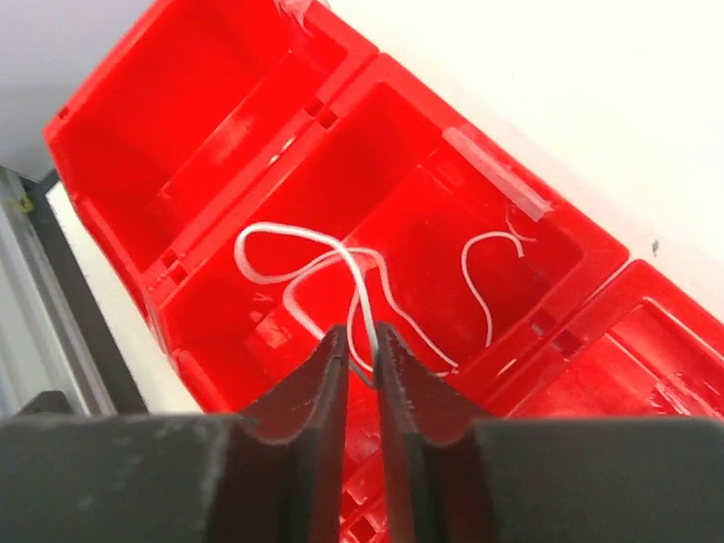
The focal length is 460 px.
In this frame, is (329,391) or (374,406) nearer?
(329,391)

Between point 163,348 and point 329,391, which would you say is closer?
point 329,391

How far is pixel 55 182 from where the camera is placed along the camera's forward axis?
0.364m

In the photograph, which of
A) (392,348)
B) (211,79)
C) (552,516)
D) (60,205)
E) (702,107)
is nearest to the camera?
(552,516)

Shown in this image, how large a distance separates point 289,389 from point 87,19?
37.2 cm

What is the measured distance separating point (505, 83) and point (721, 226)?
0.125 meters

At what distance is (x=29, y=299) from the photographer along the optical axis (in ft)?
1.073

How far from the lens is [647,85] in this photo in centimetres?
22.4

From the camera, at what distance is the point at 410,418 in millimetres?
75

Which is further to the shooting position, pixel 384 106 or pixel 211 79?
pixel 211 79

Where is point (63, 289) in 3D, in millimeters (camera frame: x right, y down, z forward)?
(-214, 13, 328)

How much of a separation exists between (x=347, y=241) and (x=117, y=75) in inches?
5.75

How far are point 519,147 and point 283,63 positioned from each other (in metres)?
0.154

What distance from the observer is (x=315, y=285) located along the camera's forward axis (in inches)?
10.00

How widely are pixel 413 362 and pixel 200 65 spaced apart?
23.0 centimetres

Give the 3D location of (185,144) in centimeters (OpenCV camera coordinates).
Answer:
(-11.2, -8.0, 29.1)

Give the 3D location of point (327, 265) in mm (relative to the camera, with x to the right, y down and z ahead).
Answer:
(-19, -3, 253)

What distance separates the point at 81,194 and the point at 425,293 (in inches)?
8.13

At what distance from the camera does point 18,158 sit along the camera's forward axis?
1.261 ft

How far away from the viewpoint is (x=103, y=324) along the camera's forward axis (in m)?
0.308

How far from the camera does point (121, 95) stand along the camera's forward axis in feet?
0.803

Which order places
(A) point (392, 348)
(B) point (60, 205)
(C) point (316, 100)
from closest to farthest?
(A) point (392, 348)
(C) point (316, 100)
(B) point (60, 205)

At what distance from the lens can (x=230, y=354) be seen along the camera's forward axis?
241 millimetres
